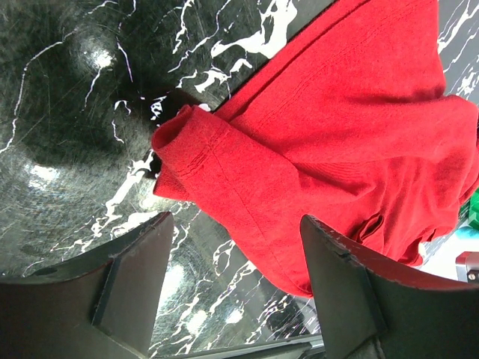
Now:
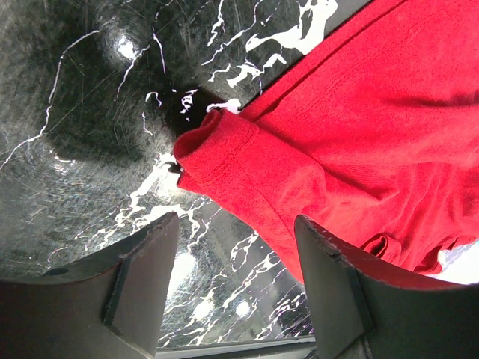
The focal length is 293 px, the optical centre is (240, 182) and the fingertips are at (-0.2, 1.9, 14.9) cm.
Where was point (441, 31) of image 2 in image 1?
[397, 32]
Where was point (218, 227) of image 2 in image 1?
[198, 232]
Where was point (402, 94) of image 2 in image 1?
[366, 93]
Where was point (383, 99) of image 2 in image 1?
[349, 98]
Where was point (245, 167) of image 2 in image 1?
[221, 161]
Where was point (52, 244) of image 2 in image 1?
[26, 259]
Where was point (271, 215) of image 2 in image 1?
[245, 216]
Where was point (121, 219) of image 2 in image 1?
[98, 229]
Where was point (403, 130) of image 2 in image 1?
[370, 127]
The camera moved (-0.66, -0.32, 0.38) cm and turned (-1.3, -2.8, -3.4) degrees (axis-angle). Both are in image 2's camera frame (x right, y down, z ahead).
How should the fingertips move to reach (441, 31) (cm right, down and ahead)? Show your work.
Match in image 1: (397, 32)
Lens distortion: small
Without the rotation = (397, 32) rotated by (1.3, 2.8, 3.4) degrees = (427, 29)
Disparity in x = 427 - 441 = -14 px
Pixels from centre = 427 - 240 = 187 px
Depth = (focal length · move right - pixels from centre · move ahead) / disparity = (293 · (-0.66) - 187 · 0.38) / (-14) = (-193.38 - 71.06) / (-14) = -264.44 / (-14) = 18.9 cm
Right of the camera ≈ 13.2 cm
Down from the camera ≈ -9.9 cm
Offset = (right, down, depth) - fingertips = (13.2, -9.9, 18.9) - (-0.2, 1.9, 14.9) = (13.4, -11.8, 4.0) cm
Between the fingers? no
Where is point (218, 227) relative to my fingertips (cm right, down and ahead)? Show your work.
Match in image 1: (198, 232)
Lens distortion: small
Without the rotation = (198, 232) rotated by (1.3, 2.8, 3.4) degrees = (210, 223)
Disparity in x = 210 - 218 = -8 px, too small to triangulate
Depth ≈ 22.2 cm
Right of the camera = (x - centre x) · depth / focal length = (218 - 240) · 22.2 / 293 = -1.7 cm
Down from the camera = (y - centre y) · depth / focal length = (227 - 182) · 22.2 / 293 = 3.4 cm
Offset = (right, down, depth) - fingertips = (-1.7, 3.4, 22.2) - (-0.2, 1.9, 14.9) = (-1.5, 1.5, 7.3) cm
Between the fingers? no
